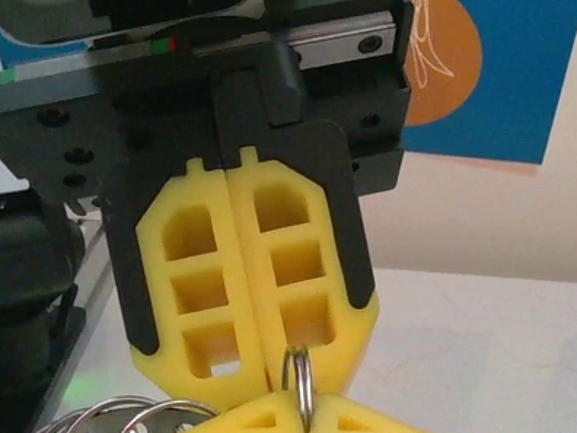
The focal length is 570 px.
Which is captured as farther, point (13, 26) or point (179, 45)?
point (179, 45)

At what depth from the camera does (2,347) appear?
0.38 metres

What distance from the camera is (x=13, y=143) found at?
0.414 feet

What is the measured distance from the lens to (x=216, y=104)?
0.395 feet

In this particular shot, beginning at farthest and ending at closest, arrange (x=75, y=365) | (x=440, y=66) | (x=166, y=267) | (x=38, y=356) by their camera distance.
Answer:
(x=440, y=66)
(x=75, y=365)
(x=38, y=356)
(x=166, y=267)

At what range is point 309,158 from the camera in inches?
4.67

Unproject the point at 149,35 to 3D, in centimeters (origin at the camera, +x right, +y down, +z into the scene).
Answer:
(-3.2, -4.1, 13.1)

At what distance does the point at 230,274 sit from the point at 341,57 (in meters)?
0.06

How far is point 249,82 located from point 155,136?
0.077 ft

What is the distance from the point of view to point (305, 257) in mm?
118

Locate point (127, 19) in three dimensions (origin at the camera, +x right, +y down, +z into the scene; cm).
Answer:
(-2.9, -3.5, 10.2)

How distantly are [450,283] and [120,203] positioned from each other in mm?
591

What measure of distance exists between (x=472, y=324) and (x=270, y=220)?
50.2 centimetres

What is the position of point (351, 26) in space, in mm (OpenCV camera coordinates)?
(15, -44, 132)

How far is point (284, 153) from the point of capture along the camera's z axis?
0.389ft

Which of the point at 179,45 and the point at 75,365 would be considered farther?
the point at 75,365

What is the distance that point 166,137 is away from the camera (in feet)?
0.40

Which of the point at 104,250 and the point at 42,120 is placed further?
the point at 104,250

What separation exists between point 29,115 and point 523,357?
20.28 inches

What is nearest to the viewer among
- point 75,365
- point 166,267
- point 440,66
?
point 166,267

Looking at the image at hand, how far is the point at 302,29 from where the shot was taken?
0.433 ft

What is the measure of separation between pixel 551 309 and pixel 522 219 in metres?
0.15

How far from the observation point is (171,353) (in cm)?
11.3
